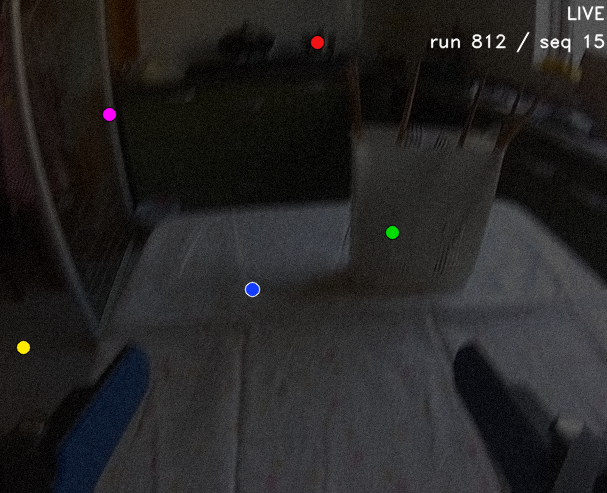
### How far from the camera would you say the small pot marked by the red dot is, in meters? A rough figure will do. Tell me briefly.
The small pot marked by the red dot sits about 1.8 m away.

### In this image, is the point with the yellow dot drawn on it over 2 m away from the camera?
no

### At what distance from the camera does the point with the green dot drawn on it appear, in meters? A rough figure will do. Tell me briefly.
0.3 m or so.

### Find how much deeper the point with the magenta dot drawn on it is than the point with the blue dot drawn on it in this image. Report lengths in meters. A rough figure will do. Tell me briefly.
It's 1.1 m deeper.

